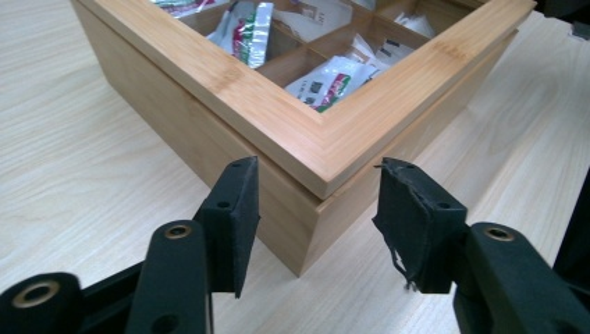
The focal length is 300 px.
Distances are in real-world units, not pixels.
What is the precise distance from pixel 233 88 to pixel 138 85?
0.340ft

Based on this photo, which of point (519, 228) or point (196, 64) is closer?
point (196, 64)

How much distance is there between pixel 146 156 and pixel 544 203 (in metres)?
0.288

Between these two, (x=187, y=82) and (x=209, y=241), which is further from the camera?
(x=187, y=82)

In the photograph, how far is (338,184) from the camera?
0.359ft

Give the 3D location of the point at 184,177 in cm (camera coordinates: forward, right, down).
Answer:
(20.5, -7.5, 0.7)

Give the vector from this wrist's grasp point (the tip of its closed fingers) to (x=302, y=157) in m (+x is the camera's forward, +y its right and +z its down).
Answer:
(-0.008, -0.007, -0.011)

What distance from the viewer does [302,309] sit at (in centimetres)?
16.0

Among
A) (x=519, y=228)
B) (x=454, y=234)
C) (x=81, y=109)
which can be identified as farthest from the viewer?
(x=81, y=109)

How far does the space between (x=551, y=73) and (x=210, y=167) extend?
382mm

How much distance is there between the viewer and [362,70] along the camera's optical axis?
0.513 ft

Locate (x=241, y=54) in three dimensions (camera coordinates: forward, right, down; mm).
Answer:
(185, -33, -69)

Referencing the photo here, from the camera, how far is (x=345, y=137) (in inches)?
4.47

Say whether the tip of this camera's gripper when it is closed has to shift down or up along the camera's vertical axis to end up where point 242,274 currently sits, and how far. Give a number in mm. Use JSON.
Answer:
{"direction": "down", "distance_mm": 22}

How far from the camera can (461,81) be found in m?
0.175

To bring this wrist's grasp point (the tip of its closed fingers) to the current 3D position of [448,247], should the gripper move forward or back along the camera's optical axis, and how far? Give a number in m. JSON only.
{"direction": "back", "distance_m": 0.040}

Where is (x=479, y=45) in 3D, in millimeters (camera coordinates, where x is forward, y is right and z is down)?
(164, 101, -67)

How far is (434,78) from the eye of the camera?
0.141m

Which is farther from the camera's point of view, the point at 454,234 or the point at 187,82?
the point at 187,82

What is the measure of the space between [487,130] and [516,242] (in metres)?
0.238

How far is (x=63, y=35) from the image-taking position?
11.62 inches

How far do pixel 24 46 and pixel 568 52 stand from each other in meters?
0.590

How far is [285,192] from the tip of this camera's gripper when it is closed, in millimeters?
17

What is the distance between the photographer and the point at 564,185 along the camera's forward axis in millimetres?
231

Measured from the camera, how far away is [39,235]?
17.1cm

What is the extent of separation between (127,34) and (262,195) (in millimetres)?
108

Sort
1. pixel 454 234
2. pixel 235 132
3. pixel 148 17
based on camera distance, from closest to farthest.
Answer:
pixel 454 234, pixel 235 132, pixel 148 17
